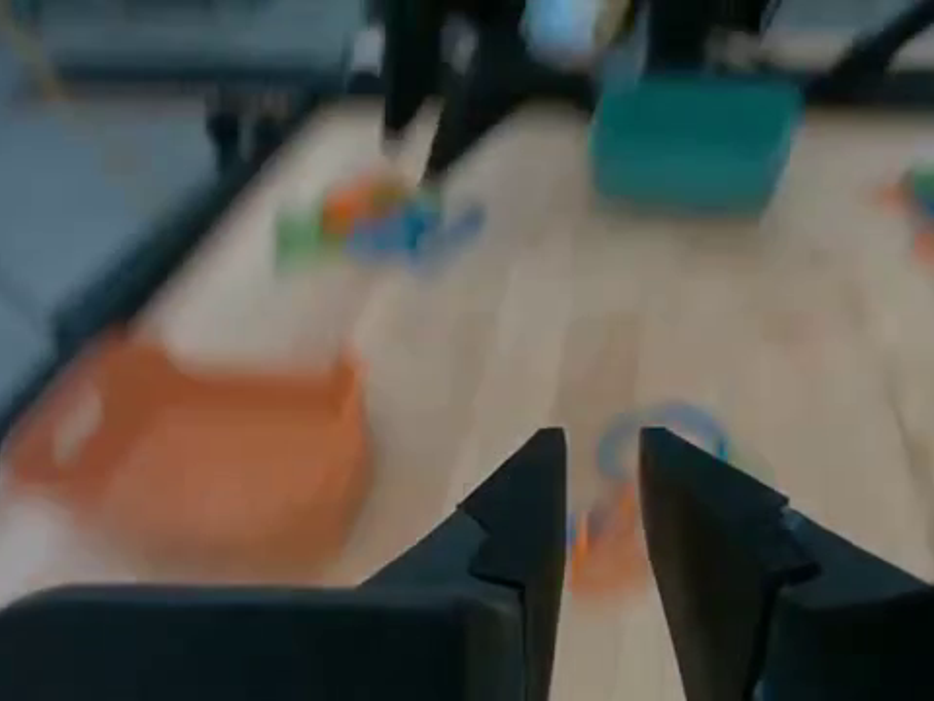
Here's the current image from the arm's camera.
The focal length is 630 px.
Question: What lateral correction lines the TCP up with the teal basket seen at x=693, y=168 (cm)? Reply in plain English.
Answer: For the fingers to line up with the teal basket seen at x=693, y=168, the hand should shift 9.4 cm right.

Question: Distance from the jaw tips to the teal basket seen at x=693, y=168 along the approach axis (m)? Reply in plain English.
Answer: To be level with the teal basket seen at x=693, y=168, the gripper must still advance 0.376 m.

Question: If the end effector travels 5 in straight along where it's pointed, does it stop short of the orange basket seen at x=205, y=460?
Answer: Yes

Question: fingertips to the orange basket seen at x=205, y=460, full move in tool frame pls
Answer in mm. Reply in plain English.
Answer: Using the gripper's own axes, the move from the fingertips to the orange basket seen at x=205, y=460 is 198 mm left, 115 mm down and 206 mm forward.

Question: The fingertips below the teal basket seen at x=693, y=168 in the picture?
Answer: Yes.

